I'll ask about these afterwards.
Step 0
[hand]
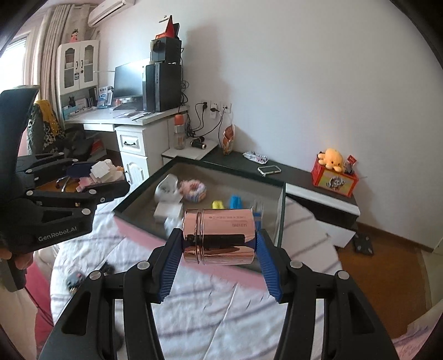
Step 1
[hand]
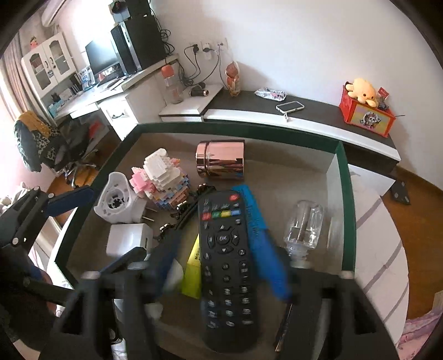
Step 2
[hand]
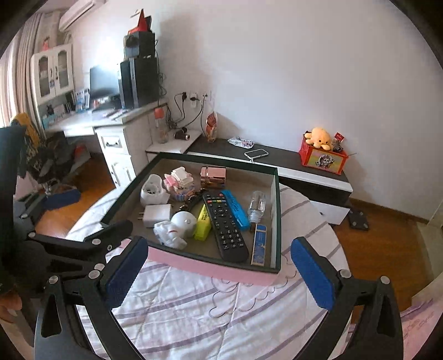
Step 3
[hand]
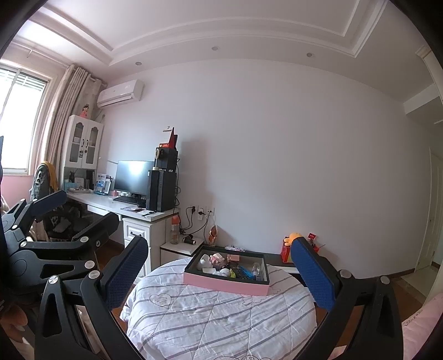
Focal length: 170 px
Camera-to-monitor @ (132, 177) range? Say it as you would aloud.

One thousand six hundred eighty-one millimetres.

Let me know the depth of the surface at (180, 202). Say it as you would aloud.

One thousand seven hundred thirty-five millimetres.

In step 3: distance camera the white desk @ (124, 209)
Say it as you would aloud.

One thousand three hundred twenty-six millimetres.

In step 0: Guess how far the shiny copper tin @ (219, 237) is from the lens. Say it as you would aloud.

One hundred six millimetres.

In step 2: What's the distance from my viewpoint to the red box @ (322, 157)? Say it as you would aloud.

Nine hundred sixty-eight millimetres.

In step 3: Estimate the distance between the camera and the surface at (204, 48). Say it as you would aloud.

One thousand four hundred sixty-eight millimetres.

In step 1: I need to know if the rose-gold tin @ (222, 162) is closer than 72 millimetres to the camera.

Nope.

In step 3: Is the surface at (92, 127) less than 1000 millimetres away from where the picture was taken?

Nope.

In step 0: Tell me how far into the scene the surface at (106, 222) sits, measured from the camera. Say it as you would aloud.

Two hundred ninety millimetres.

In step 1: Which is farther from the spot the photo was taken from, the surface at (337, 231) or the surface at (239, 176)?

The surface at (239, 176).

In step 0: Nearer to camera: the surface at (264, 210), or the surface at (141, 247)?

The surface at (141, 247).

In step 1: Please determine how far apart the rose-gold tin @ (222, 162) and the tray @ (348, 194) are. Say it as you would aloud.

One hundred twenty-six millimetres.

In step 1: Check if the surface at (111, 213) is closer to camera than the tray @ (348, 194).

Nope.

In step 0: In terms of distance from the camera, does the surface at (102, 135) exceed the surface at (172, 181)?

Yep.

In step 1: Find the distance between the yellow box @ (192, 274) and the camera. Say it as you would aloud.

One hundred thirty-two millimetres.

